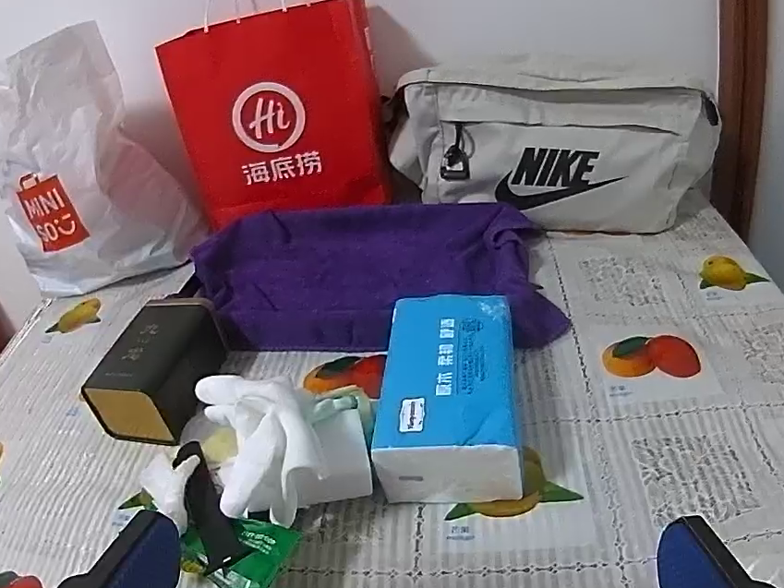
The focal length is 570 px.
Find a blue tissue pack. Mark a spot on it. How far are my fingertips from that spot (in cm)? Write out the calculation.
Where the fingertips would meet: at (424, 512), depth ~ 12.9 cm
Blue tissue pack: at (446, 441), depth ~ 33.0 cm
Forward = object depth - fingertip depth = 33.0 - 12.9 = 20.1 cm
Right of the fingertips ~ 1.4 cm
Down from the fingertips ~ 1.4 cm
Total distance = sqrt(forward**2 + right**2 + down**2) = sqrt(20.1**2 + 1.4**2 + 1.4**2) = 20.2 cm
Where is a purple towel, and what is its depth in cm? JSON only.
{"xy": [287, 279], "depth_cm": 59.6}
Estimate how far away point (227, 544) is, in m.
0.30
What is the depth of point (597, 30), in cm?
63.5
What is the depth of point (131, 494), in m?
0.39
